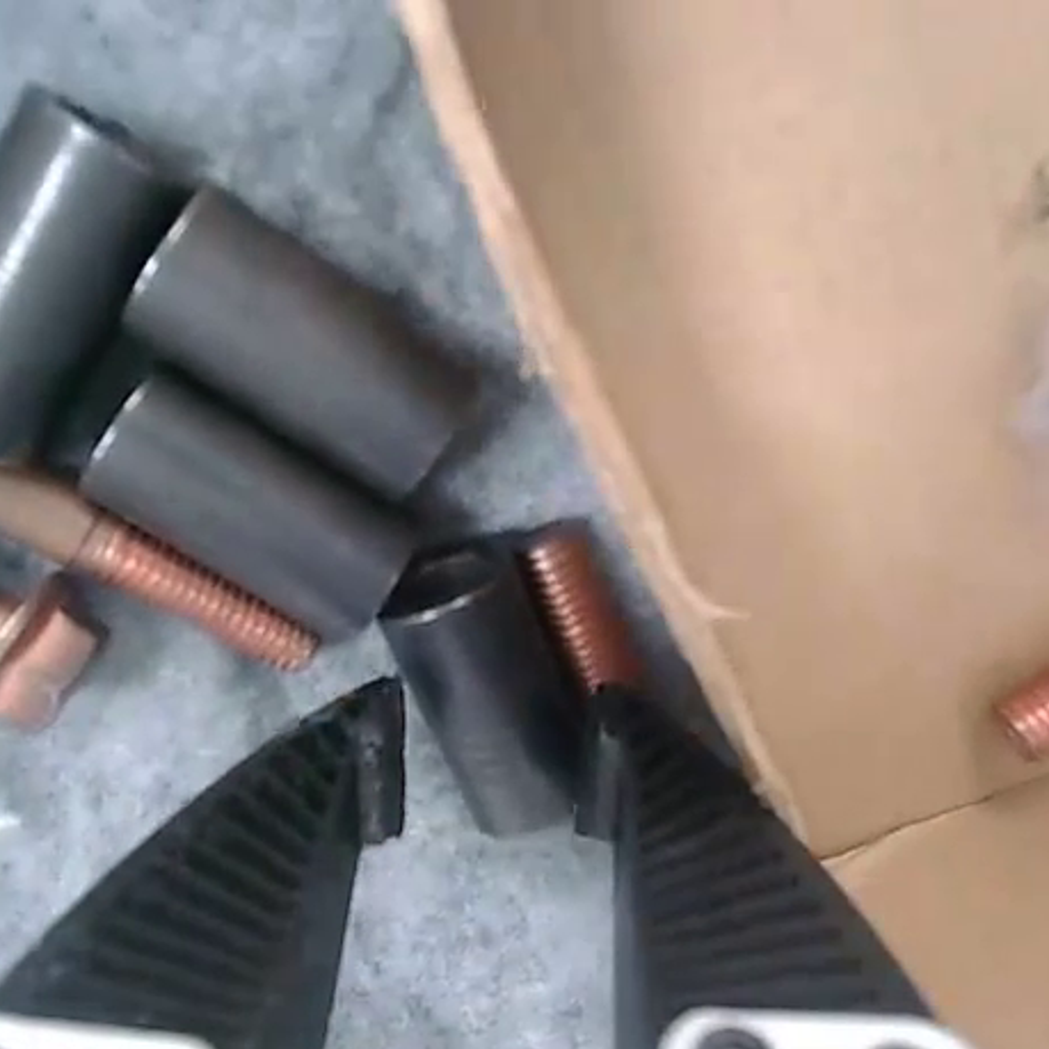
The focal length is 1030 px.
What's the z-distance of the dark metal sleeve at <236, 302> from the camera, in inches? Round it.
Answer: 5 inches
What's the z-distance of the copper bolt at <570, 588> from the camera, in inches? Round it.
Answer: 6 inches
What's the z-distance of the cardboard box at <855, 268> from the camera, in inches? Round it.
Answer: 5 inches
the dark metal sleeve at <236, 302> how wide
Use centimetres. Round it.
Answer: 2 centimetres
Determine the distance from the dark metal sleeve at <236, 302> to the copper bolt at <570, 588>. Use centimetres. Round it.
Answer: 6 centimetres
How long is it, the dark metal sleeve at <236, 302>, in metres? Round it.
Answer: 0.04 metres
